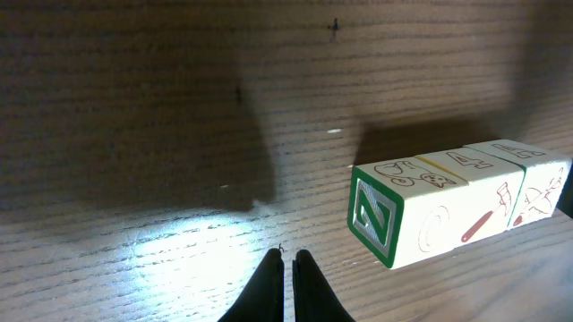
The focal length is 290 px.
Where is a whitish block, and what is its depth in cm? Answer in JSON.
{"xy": [546, 165], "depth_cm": 11.4}
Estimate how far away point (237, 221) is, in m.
0.107
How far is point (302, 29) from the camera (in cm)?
9.1
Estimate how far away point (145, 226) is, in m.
0.095
